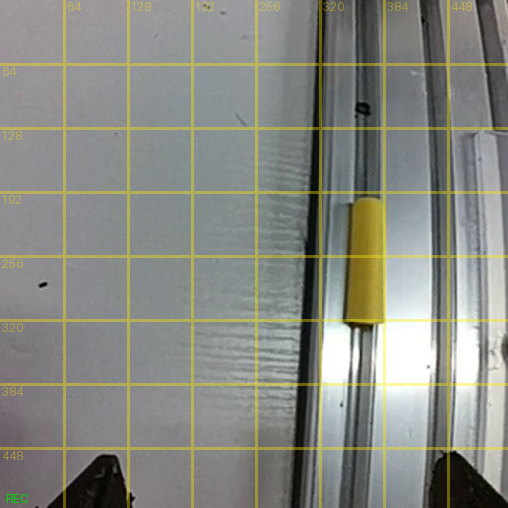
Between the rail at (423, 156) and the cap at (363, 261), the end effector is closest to the cap.
